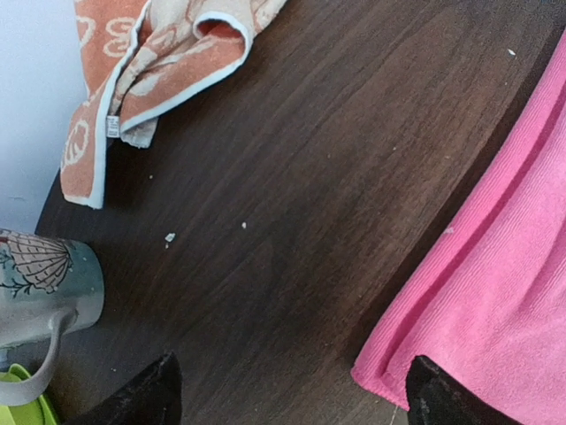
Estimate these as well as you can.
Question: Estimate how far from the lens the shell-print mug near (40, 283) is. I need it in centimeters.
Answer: The depth is 14.2 centimeters.

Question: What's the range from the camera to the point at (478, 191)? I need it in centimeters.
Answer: Its depth is about 12.4 centimeters.

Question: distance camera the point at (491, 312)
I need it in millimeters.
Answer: 114 millimeters from the camera.

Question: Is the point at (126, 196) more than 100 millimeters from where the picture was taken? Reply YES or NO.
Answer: YES

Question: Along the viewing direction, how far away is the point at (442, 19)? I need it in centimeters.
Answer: 14.5 centimeters.

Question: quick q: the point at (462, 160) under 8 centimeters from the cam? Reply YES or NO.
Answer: NO

